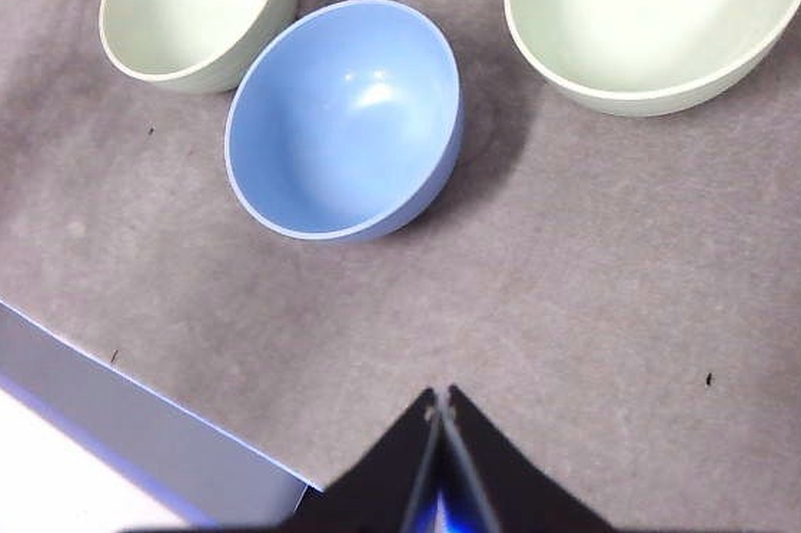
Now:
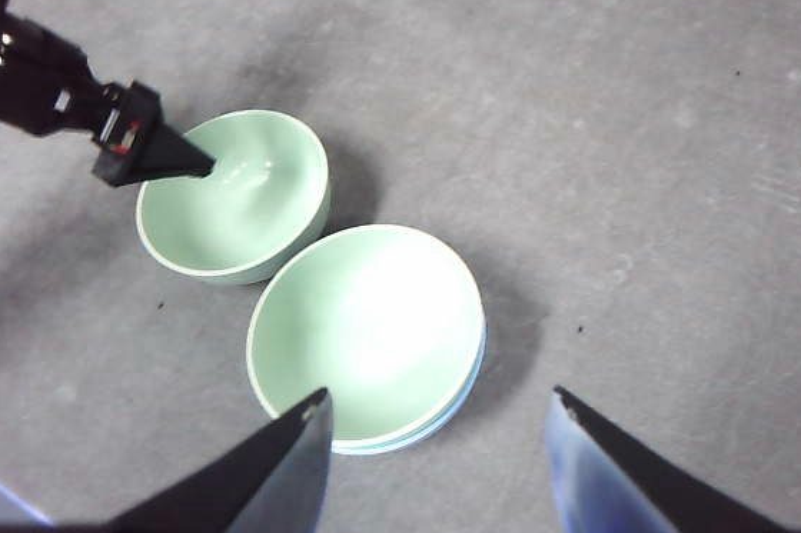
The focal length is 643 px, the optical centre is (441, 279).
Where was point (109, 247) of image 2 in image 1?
[99, 82]
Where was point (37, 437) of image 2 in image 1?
[56, 272]
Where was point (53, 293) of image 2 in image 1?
[54, 135]
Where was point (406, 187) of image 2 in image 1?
out of view
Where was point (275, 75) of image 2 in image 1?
out of view
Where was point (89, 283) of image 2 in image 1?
[84, 120]
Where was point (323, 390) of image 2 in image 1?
on the gripper
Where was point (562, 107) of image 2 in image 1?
out of view
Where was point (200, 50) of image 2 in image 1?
out of view
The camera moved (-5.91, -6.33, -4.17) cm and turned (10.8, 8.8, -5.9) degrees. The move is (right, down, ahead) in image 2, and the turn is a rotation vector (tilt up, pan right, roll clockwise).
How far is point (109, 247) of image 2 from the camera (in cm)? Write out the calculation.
Match in image 1: (99, 82)
Lens distortion: small
Corrected for the turn = (99, 82) rotated by (-10.8, -8.8, 5.9) degrees = (-2, 156)
Shift in x = -2 - 109 = -111 px
Pixels from centre = -2 - 441 = -443 px
Depth = (focal length * move right - pixels from centre * move ahead) / shift = (643 * (-5.91) - (-443) * (-4.17)) / (-111) = (-3800.13 - 1847.31) / (-111) = -5647.44 / (-111) = 50.9 cm
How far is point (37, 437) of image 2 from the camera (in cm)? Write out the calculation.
Match in image 1: (56, 272)
Lens distortion: small
Corrected for the turn = (56, 272) rotated by (-10.8, -8.8, 5.9) degrees = (-102, 350)
Shift in x = -102 - 37 = -139 px
Pixels from centre = -102 - 441 = -543 px
Depth = (focal length * move right - pixels from centre * move ahead) / shift = (643 * (-5.91) - (-543) * (-4.17)) / (-139) = (-3800.13 - 2264.31) / (-139) = -6064.44 / (-139) = 43.6 cm
